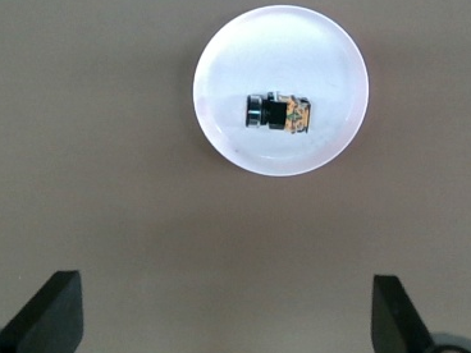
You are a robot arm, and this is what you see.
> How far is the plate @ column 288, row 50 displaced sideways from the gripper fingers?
4.0 centimetres right.
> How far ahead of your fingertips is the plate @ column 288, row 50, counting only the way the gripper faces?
37.3 centimetres.
